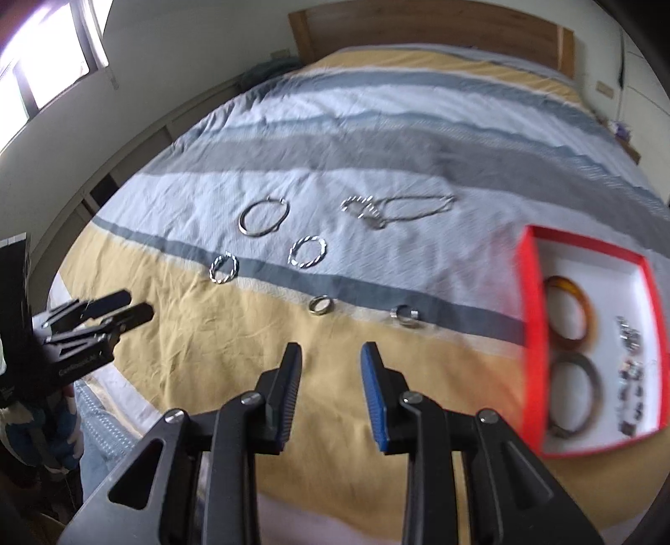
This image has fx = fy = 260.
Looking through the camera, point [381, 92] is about fifty-nine centimetres away.
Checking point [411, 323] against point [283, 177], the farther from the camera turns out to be point [283, 177].
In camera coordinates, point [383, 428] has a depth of seven centimetres.
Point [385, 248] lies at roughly twenty-five centimetres from the camera.
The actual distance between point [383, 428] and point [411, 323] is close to fourteen centimetres.
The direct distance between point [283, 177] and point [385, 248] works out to twenty-two centimetres.
